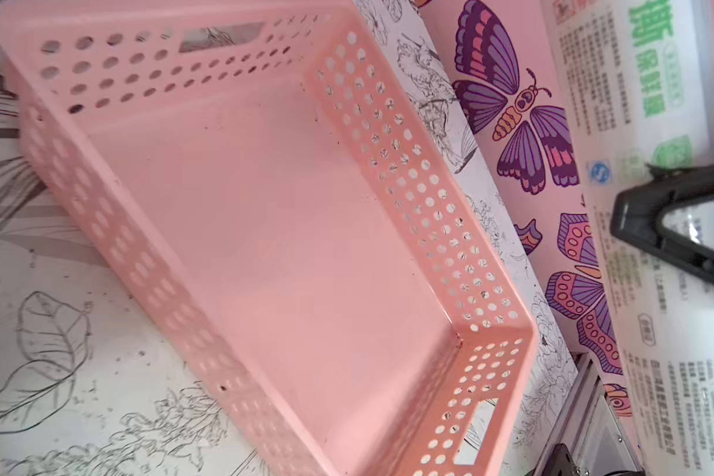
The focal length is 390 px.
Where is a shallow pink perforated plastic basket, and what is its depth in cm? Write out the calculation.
Location: (246, 167)
Endpoints: (174, 346), (432, 142)
Apparent size = sqrt((432 - 174)**2 + (346 - 142)**2) = 329 px
True size ~ 24.7 cm
Distance = focal length * true size / apparent size = 390 * 24.7 / 329 = 29.3 cm
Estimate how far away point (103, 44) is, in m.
0.187
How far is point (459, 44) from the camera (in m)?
0.613
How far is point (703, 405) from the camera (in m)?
0.153
